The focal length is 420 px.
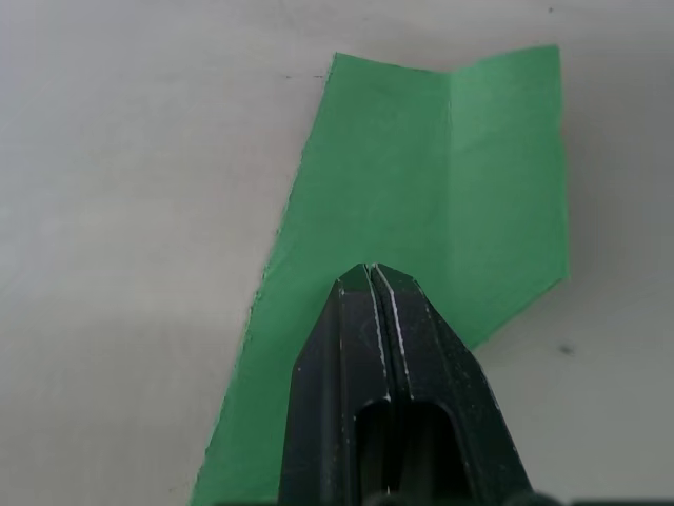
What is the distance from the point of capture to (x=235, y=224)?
4.58 inches

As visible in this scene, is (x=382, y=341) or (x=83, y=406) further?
(x=83, y=406)

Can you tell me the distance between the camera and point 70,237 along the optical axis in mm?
114

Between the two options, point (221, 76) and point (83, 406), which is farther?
point (221, 76)

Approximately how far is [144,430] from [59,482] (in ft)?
0.06

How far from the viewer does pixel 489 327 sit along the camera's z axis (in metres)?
0.10

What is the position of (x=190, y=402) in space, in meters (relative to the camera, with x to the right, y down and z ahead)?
(-0.033, 0.033, 0.092)

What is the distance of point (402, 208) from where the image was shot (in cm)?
11.6

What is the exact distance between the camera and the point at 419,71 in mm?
142

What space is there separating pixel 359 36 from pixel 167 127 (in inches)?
3.21

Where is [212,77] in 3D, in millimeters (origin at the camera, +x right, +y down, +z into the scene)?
(-46, -63, 149)

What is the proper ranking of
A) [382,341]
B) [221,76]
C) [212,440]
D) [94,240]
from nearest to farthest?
[382,341] < [212,440] < [94,240] < [221,76]

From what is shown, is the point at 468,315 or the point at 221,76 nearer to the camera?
the point at 468,315

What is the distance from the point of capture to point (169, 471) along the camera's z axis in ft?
0.28

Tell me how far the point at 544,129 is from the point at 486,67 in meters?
0.03

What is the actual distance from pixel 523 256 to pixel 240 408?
78mm

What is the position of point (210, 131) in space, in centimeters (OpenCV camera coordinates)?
(-4.2, -4.0, 13.6)

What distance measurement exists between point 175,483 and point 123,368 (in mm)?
29

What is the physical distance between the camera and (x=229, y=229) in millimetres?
115

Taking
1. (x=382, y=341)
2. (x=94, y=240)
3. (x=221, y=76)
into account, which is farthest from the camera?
(x=221, y=76)

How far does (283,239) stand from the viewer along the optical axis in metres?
0.11

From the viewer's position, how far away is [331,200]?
11.6 centimetres

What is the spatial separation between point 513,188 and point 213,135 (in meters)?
0.09
